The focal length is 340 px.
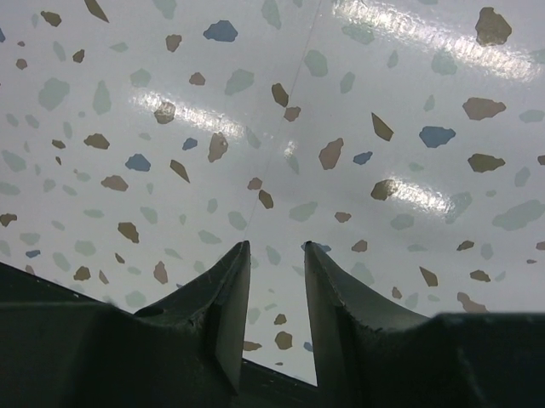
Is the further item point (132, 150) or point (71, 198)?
point (71, 198)

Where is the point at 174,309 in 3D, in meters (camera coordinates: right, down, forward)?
(-0.023, 0.022, 0.073)

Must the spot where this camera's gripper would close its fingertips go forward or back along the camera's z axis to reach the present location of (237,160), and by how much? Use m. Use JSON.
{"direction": "forward", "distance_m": 0.066}

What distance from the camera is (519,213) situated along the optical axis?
0.20 metres

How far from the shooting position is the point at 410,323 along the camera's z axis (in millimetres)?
39

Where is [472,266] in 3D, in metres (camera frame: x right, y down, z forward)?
(0.125, 0.037, 0.215)

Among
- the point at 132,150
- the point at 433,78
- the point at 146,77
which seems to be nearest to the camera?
the point at 433,78

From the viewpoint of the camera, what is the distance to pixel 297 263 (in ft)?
0.78

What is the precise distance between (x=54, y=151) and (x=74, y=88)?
51mm

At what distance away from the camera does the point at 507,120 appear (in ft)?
0.59

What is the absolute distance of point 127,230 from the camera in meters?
0.25

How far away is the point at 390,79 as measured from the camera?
18.2 centimetres

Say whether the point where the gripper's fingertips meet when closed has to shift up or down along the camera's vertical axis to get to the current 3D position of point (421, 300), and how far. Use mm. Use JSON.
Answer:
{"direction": "down", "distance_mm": 45}

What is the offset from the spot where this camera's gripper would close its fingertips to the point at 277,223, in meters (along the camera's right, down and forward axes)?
(0.000, -0.009, 0.078)

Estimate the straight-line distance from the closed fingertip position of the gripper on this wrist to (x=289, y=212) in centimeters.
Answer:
7.6

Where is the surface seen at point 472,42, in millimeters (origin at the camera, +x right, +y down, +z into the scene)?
(98, -85, 168)

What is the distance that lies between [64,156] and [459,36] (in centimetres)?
26.1

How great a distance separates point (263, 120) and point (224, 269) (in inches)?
4.78

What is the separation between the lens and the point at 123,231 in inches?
10.00

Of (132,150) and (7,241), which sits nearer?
(132,150)

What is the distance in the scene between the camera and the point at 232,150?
0.21 metres

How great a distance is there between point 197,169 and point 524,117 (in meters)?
0.19

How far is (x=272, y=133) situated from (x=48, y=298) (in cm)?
25.2

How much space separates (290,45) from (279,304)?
0.582 ft

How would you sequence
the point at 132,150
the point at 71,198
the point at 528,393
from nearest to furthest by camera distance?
the point at 528,393
the point at 132,150
the point at 71,198

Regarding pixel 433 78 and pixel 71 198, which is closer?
pixel 433 78

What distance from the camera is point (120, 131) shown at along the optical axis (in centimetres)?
22.2
